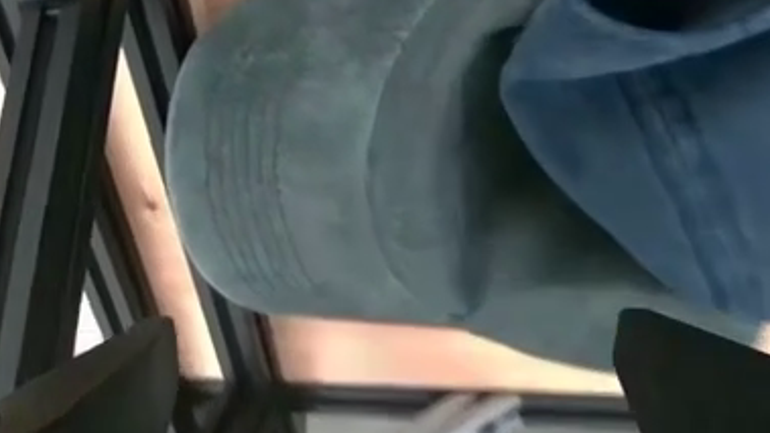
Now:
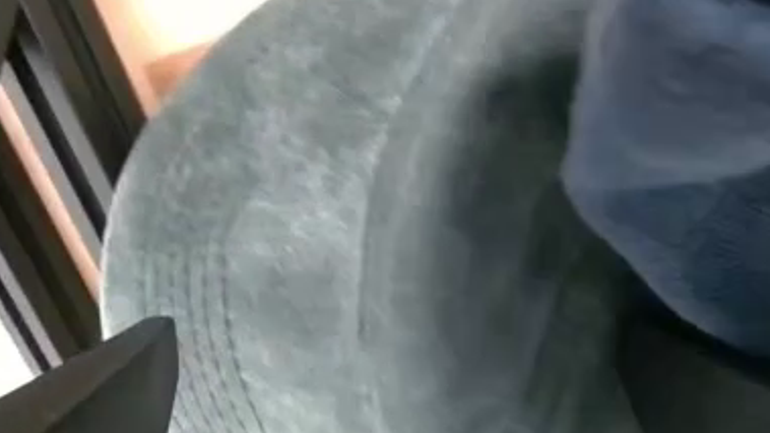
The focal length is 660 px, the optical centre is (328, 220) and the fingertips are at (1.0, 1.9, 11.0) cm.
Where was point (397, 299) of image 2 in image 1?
[396, 138]
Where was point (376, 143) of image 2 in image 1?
[393, 55]
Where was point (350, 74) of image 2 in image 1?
[377, 15]
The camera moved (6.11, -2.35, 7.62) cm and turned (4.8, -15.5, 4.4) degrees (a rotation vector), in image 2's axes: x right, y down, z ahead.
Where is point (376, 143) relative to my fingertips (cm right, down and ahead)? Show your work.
In image 1: (393, 55)
Lens distortion: small
Corrected for the turn = (393, 55) rotated by (-4.8, 15.5, -4.4) degrees = (568, 93)
Parallax in x = 568 - 376 = 192 px
Pixels from centre = 568 - 328 = 240 px
Depth = (focal length * move right - pixels from centre * move ahead) / parallax = (660 * 6.11 - 240 * 7.62) / 192 = (4032.6 - 1828.8) / 192 = 2203.8 / 192 = 11.5 cm
Right of the camera = (x - centre x) * depth / focal length = (376 - 328) * 11.5 / 660 = 0.8 cm
Down from the camera = (y - centre y) * depth / focal length = (143 - 220) * 11.5 / 660 = -1.3 cm
From the fingertips = (right, down, depth) - fingertips = (0.8, -1.3, 11.5) - (1.0, 1.9, 11.0) = (-0.2, -3.2, 0.5) cm
Between the fingers? no
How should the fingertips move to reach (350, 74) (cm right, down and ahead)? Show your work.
In image 1: (377, 15)
Lens distortion: small
Corrected for the turn = (377, 15) rotated by (-4.8, 15.5, -4.4) degrees = (547, 55)
Parallax in x = 547 - 350 = 197 px
Pixels from centre = 547 - 328 = 219 px
Depth = (focal length * move right - pixels from centre * move ahead) / parallax = (660 * 6.11 - 219 * 7.62) / 197 = (4032.6 - 1668.78) / 197 = 2363.82 / 197 = 12.0 cm
Right of the camera = (x - centre x) * depth / focal length = (350 - 328) * 12.0 / 660 = 0.4 cm
Down from the camera = (y - centre y) * depth / focal length = (74 - 220) * 12.0 / 660 = -2.7 cm
From the fingertips = (right, down, depth) - fingertips = (0.4, -2.7, 12.0) - (1.0, 1.9, 11.0) = (-0.6, -4.6, 1.0) cm
Between the fingers? no
